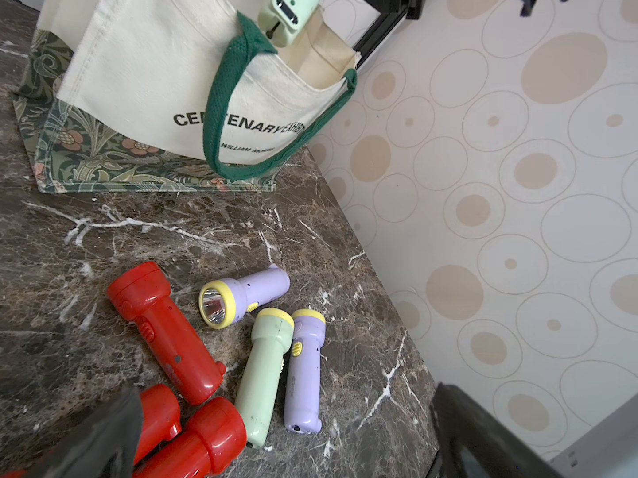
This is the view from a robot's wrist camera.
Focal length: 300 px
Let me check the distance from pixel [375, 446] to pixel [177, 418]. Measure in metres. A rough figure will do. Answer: 0.28
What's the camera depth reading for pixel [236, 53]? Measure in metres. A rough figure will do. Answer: 0.19
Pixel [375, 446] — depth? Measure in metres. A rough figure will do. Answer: 0.40
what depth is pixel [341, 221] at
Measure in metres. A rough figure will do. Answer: 0.66
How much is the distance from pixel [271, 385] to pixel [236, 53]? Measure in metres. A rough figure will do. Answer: 0.27
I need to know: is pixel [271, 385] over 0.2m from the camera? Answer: yes
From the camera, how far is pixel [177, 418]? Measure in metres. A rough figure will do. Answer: 0.21
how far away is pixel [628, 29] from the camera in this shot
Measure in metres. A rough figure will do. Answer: 0.50
